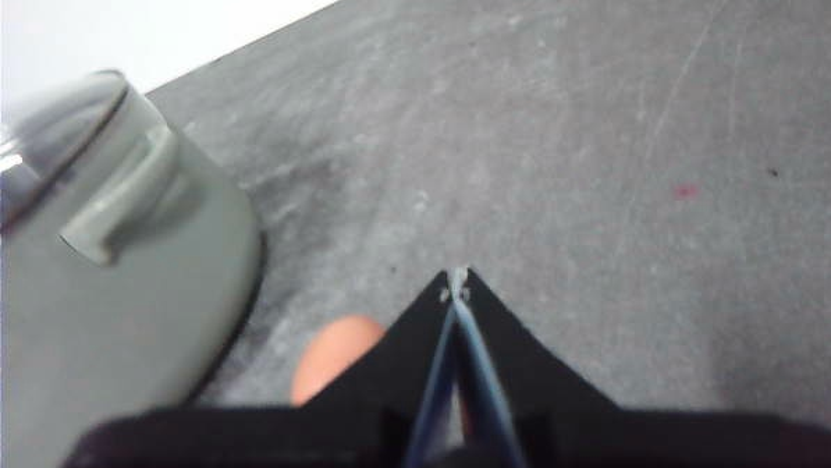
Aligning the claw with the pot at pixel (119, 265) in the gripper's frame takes 15.8 cm to the left and 7.9 cm down.
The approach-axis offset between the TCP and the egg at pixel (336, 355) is 5.3 cm.
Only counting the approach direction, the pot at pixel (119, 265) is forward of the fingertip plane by 14.5 cm.
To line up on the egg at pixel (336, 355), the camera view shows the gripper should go down.
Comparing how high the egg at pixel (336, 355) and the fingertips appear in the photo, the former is lower.
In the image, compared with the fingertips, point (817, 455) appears lower.
